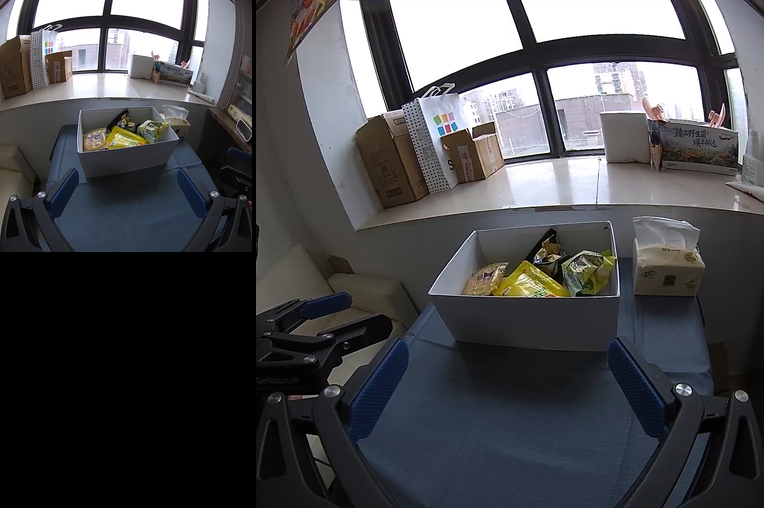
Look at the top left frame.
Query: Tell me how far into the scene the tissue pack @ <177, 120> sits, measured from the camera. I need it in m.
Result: 0.494 m
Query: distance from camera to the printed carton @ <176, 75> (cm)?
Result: 77.9 cm
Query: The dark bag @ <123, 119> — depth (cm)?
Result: 43.4 cm
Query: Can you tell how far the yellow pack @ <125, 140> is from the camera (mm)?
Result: 378 mm
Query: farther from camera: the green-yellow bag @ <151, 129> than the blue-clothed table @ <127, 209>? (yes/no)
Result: yes
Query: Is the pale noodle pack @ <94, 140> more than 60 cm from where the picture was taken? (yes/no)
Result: no
